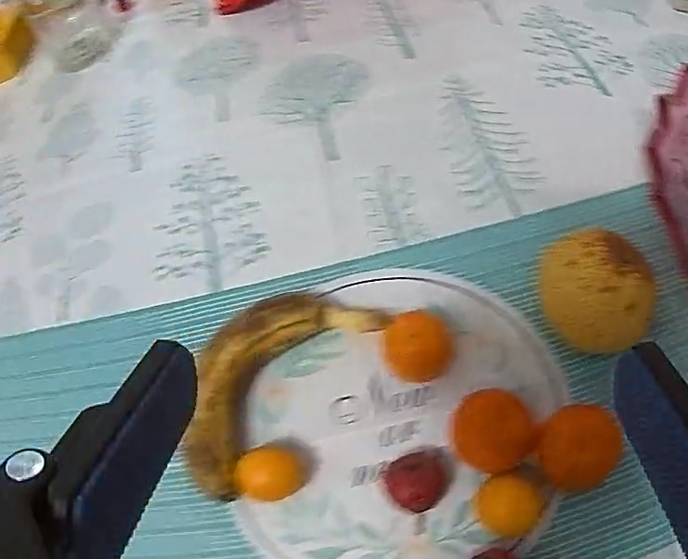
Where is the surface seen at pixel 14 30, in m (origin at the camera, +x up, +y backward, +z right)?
(0.282, -0.562, -0.412)

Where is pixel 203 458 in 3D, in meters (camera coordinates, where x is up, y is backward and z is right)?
(-0.099, -0.297, -0.078)

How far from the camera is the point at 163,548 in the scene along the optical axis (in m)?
0.301

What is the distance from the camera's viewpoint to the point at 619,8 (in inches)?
17.75

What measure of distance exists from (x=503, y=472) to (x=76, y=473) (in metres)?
0.239

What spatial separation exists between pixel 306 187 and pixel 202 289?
10.5cm

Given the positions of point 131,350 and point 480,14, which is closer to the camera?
point 131,350

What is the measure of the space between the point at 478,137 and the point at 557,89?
3.37 inches

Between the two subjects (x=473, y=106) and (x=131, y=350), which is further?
(x=473, y=106)

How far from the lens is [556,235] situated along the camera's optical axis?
0.354 m

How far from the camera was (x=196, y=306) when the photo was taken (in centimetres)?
37.8

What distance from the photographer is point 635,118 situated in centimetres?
38.8

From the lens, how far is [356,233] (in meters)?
0.384

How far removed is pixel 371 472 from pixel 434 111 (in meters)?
0.271

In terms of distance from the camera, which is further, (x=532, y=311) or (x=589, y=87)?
(x=589, y=87)

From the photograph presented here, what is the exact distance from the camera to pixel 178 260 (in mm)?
399

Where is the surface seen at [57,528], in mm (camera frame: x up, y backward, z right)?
(-38, -71, -42)

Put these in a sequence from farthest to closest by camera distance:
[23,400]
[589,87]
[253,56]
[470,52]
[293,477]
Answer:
[253,56] → [470,52] → [589,87] → [23,400] → [293,477]

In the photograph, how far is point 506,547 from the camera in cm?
27.1

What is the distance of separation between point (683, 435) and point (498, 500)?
201 millimetres

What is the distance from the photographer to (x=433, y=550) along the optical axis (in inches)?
10.97

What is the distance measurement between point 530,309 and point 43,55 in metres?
0.610

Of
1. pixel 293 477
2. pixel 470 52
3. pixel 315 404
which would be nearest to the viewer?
pixel 293 477
